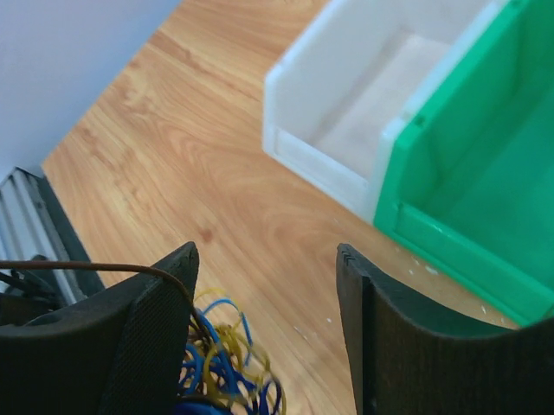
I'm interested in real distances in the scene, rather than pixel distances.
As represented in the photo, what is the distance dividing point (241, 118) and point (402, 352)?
354mm

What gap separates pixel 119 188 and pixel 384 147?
13.27 inches

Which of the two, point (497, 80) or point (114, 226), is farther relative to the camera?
point (114, 226)

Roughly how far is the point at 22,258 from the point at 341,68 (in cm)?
45.1

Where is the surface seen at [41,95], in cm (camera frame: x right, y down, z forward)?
(-34.8, -16.6, 55.2)

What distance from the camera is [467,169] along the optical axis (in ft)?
0.847

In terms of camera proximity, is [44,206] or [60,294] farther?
[44,206]

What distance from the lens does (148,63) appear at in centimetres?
52.9

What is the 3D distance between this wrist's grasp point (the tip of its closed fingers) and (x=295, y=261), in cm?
15.1

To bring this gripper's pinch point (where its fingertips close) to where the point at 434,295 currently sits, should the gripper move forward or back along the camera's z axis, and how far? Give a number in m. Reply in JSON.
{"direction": "forward", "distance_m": 0.092}

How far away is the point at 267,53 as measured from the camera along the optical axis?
418 mm

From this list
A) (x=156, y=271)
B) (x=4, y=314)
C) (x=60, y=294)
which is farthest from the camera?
(x=60, y=294)

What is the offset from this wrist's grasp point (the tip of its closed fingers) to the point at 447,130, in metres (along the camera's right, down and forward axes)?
(0.106, -0.065, 0.072)

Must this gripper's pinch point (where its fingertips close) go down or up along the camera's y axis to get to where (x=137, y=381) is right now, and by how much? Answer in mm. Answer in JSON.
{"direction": "down", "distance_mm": 21}

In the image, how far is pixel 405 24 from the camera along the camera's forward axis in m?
0.327

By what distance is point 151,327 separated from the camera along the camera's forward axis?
94 mm

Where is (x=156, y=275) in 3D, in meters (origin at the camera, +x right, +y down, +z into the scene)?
(-0.034, 0.019, 0.107)

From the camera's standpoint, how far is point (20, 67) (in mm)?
518

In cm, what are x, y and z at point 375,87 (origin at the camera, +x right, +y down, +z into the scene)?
(8.7, -10.6, 32.6)

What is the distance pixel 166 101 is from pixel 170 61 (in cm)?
7.3

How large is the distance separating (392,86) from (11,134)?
55.0cm

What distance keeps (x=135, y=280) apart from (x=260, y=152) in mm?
269

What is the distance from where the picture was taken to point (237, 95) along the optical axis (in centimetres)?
41.2

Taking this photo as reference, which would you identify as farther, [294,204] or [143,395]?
[294,204]

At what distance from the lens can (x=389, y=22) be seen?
1.046ft

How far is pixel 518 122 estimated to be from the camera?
0.255 m

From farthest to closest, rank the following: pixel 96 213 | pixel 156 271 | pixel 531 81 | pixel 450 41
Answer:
pixel 96 213 > pixel 450 41 > pixel 531 81 > pixel 156 271
